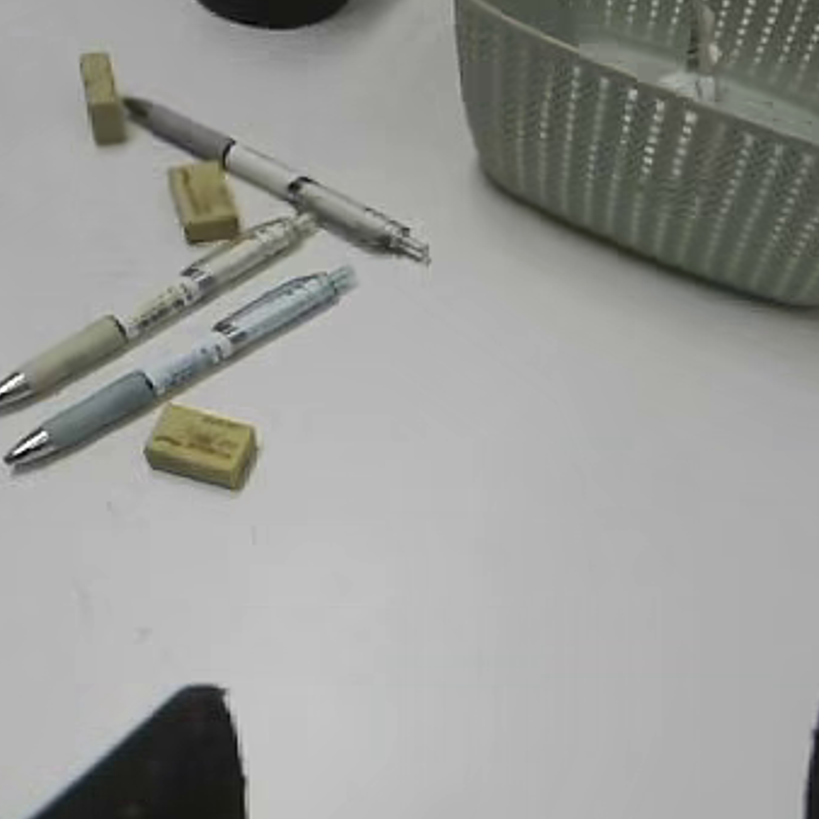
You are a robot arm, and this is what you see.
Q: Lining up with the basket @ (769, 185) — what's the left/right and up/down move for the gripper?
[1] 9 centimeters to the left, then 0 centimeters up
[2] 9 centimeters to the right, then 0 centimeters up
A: [2]
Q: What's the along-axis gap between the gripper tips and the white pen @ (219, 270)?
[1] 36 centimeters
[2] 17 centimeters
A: [1]
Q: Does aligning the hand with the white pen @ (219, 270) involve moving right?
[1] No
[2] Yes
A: [1]
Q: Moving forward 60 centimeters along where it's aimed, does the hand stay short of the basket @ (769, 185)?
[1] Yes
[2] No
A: [2]
